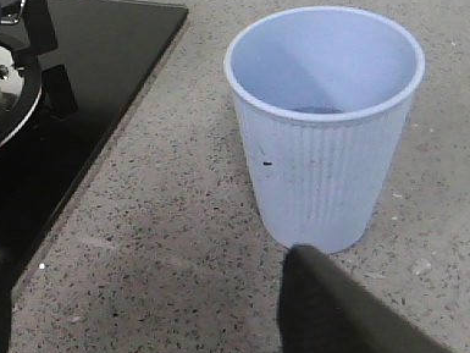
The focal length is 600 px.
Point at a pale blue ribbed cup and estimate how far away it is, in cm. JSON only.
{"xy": [325, 80], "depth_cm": 30.6}
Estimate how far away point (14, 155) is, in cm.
39.5
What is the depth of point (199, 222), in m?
0.34
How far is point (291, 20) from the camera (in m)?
0.29
